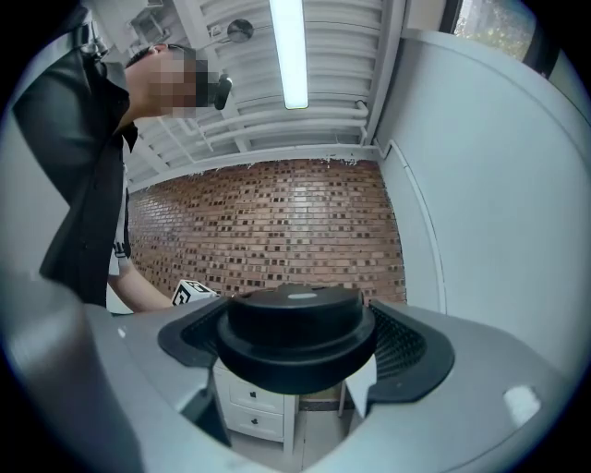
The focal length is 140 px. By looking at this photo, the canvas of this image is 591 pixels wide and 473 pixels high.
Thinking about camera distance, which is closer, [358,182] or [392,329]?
[392,329]

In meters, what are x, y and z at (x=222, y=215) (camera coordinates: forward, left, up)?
(1.339, 0.789, 0.169)

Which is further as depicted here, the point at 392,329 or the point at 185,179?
the point at 185,179

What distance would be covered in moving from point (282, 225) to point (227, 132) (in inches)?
50.77

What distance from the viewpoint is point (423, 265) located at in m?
0.779

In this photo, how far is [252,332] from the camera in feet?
0.260

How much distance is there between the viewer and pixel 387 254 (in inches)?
41.99

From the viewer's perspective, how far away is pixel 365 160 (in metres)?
1.458

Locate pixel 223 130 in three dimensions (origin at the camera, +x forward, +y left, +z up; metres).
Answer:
(1.434, 0.950, 1.294)

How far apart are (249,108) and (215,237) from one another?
5.045 ft

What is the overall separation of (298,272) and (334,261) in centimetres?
30.1

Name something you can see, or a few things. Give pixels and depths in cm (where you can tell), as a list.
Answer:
- black lid (295, 337): 7.6 cm
- long fluorescent tube (287, 47)

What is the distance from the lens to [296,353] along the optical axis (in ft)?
0.235

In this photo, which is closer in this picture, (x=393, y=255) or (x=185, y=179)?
(x=393, y=255)

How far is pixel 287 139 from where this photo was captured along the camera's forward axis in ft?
5.681

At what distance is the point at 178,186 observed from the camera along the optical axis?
5.302 feet

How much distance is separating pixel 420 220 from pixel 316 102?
1.602m

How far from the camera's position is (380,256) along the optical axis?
1068 millimetres
